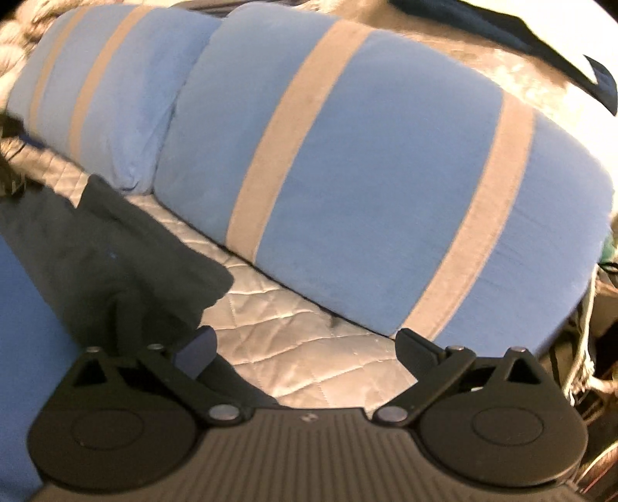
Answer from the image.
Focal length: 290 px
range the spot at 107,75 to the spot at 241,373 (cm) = 44
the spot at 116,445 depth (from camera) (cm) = 4
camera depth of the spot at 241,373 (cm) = 23
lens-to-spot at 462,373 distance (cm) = 7
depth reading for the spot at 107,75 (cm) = 27
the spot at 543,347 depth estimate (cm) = 25
